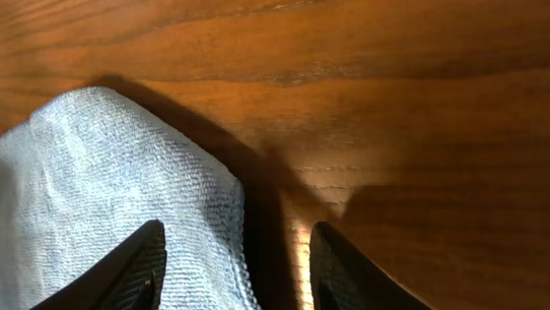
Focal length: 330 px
### Along the gripper's axis, how far is the cloth at pixel (30, 208) ahead of the jaws?
The cloth at pixel (30, 208) lies ahead of the gripper tips, along the gripper axis, by 3 inches.

### How far should the hand move laterally to line up with the cloth at pixel (30, 208)?
The sideways correction needed to align the end effector with the cloth at pixel (30, 208) is 5 inches to the left.

